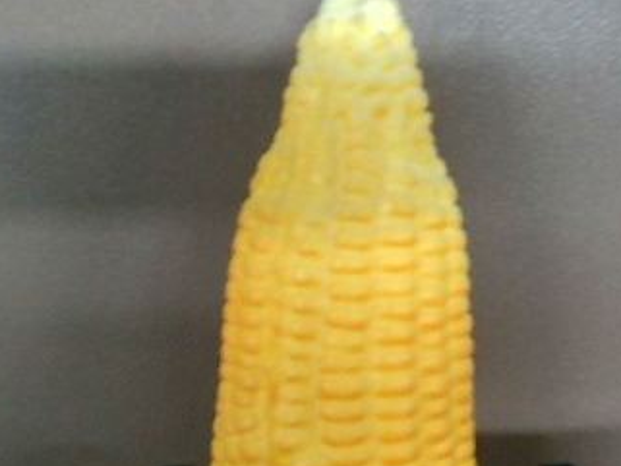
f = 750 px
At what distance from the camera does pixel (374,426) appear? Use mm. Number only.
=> 110
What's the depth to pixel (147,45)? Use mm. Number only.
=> 143
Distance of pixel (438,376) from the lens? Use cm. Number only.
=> 11
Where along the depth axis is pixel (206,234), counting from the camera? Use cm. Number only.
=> 15
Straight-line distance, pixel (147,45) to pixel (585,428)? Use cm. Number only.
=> 12
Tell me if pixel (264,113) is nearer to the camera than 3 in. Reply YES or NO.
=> NO
